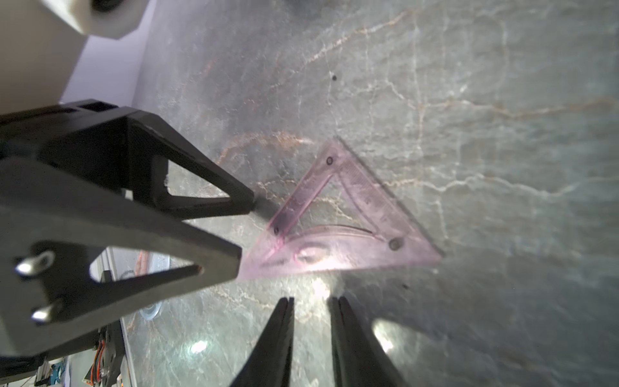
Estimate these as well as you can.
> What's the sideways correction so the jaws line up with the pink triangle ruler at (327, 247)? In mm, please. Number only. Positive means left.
-8
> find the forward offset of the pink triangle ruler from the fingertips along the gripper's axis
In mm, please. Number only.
23
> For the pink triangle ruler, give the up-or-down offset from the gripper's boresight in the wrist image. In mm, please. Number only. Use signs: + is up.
+14
